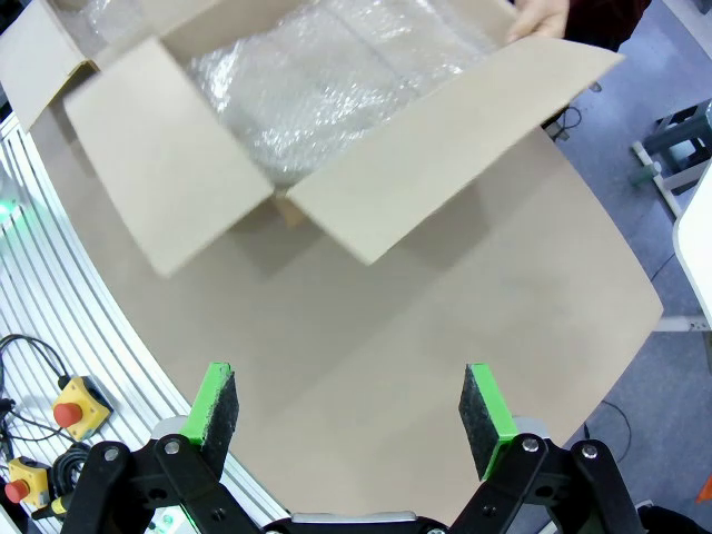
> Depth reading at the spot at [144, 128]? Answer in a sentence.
The spot at [144, 128] sits about 0.353 meters away.
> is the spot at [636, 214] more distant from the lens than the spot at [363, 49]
Yes.
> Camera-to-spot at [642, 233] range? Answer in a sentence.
It's roughly 1.469 meters from the lens.
